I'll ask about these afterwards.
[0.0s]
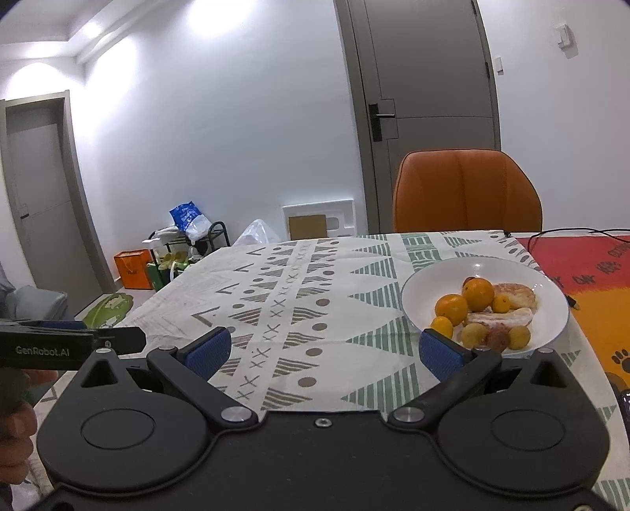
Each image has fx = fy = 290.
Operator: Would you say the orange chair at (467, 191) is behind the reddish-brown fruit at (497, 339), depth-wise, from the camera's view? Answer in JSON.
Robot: {"answer": true}
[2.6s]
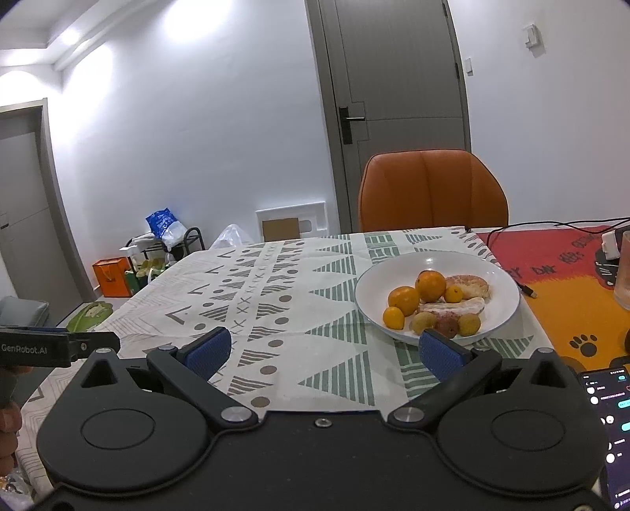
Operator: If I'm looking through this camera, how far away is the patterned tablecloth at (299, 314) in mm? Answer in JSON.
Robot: {"answer_mm": 394}
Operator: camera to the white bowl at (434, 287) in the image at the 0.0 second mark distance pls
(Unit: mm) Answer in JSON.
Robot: {"answer_mm": 367}
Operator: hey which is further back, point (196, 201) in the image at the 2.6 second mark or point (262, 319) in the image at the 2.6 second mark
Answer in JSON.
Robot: {"answer": "point (196, 201) in the image at the 2.6 second mark"}
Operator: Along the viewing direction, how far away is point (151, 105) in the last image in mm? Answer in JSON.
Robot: {"answer_mm": 1650}
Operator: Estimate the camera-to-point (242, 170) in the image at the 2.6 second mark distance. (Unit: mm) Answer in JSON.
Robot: {"answer_mm": 1814}
